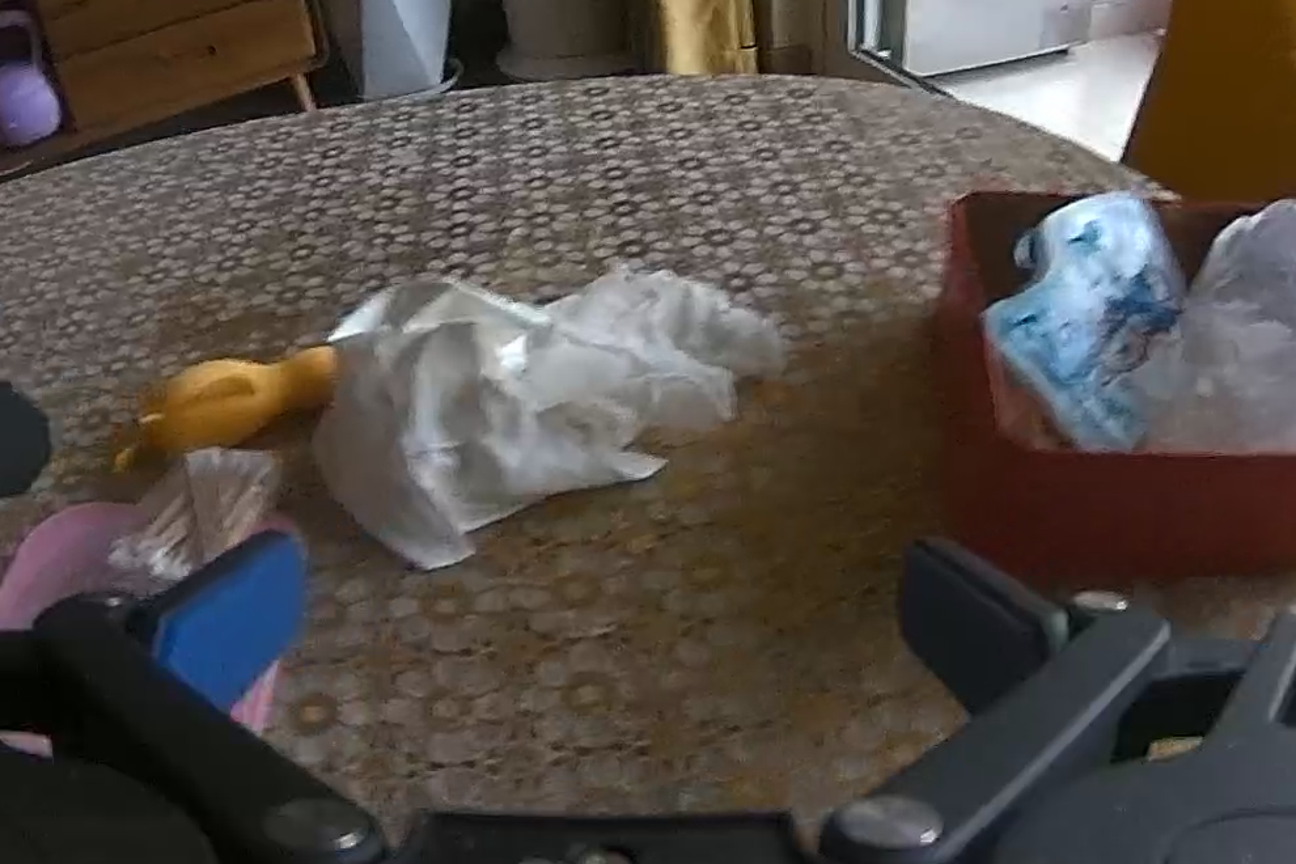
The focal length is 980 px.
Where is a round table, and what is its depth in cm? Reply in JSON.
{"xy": [629, 156], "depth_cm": 62.5}
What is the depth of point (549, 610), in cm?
34.2
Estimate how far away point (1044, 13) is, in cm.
195.0
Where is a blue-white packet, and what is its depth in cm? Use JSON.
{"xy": [1085, 326], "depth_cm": 35.7}
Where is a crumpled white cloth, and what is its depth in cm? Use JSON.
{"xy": [525, 393], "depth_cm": 37.6}
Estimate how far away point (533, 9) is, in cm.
187.4
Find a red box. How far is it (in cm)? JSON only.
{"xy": [1152, 496], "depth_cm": 29.6}
